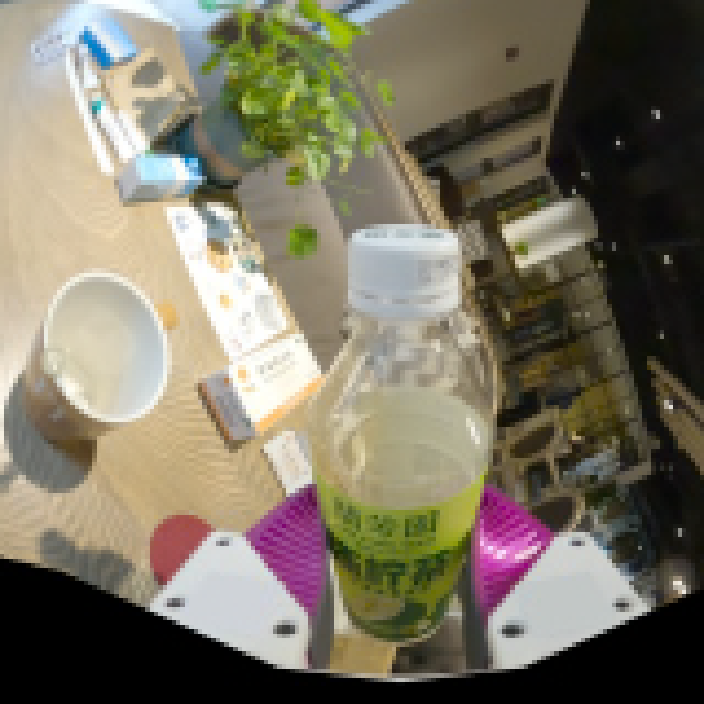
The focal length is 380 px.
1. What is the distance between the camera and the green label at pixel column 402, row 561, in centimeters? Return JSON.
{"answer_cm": 9.8}
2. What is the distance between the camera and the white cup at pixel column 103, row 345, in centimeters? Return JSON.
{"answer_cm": 22.7}
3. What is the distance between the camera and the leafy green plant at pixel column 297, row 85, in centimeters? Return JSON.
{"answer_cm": 38.0}
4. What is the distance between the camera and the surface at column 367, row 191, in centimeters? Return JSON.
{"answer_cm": 135.5}
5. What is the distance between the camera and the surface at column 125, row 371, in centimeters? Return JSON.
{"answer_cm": 23.3}
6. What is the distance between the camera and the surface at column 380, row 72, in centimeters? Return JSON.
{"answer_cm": 181.3}
